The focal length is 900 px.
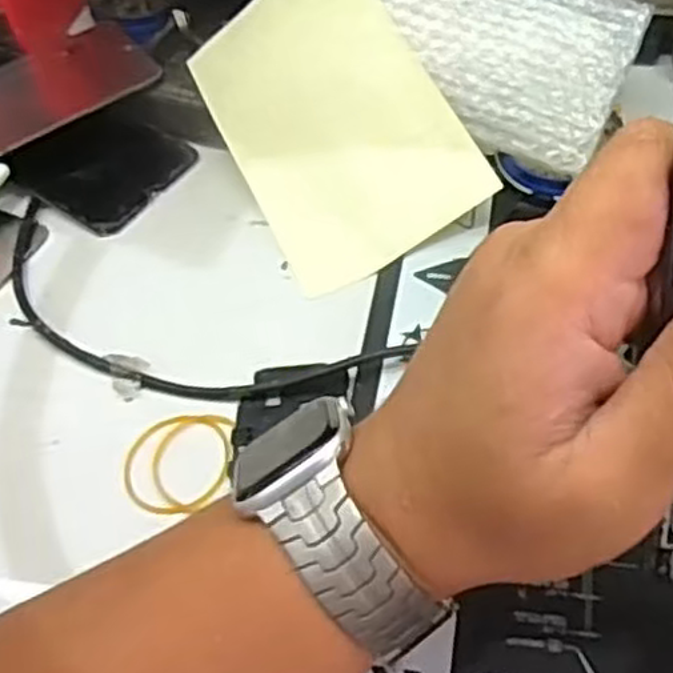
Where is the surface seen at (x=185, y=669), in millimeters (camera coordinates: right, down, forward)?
(-38, 86, 245)

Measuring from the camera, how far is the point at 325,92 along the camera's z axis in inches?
17.04

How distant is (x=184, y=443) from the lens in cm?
38.1

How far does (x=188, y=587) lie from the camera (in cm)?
25.8

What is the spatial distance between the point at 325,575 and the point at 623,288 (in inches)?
4.38

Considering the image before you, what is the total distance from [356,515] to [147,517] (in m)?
0.143

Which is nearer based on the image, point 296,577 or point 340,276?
point 296,577

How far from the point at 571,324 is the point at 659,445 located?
0.109ft

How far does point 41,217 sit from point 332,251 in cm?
15.5

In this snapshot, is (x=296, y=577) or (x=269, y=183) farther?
(x=269, y=183)

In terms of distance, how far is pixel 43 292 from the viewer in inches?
17.06

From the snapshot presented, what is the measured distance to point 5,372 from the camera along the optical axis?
419 millimetres

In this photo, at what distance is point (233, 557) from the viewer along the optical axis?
259 mm

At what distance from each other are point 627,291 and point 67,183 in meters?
0.507

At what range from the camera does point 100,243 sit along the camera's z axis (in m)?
0.453

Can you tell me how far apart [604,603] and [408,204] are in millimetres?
196

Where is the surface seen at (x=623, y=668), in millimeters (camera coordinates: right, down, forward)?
(97, 111, 301)

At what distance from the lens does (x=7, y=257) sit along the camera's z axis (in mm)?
457

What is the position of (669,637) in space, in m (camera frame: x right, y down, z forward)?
(0.114, 0.102, 0.304)

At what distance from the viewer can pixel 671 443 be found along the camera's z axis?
19.6 centimetres
